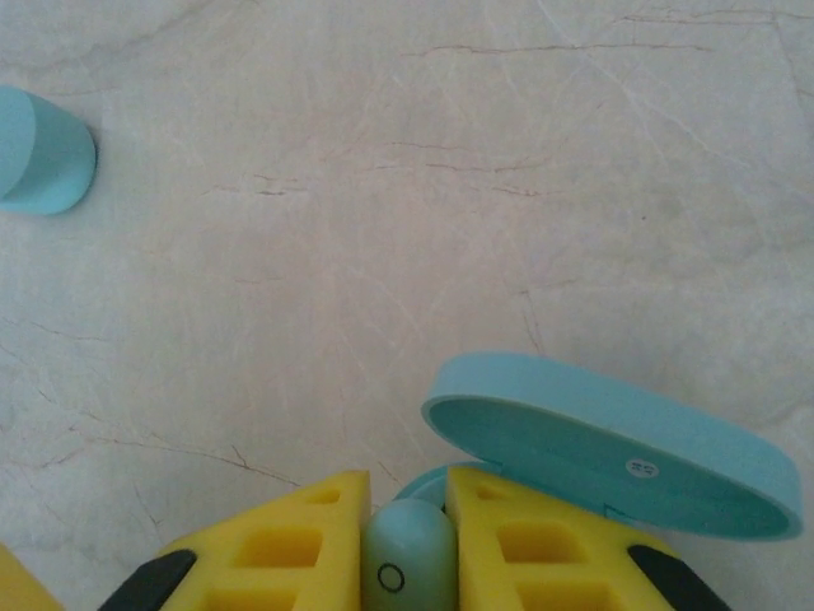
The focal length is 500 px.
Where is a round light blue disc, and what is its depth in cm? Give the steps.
Location: (45, 153)
Edge pixels: (48, 101), (48, 214)
Apparent size = 214 - 101 = 113 px
Actual size ≈ 3.8 cm
Depth = focal length × actual size / apparent size = 500 × 3.8 / 113 = 16.8 cm
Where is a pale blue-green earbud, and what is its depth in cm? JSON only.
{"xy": [407, 567], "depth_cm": 6.8}
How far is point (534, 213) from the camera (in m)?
0.118
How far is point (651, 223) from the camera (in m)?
0.109
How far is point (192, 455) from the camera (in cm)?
15.1
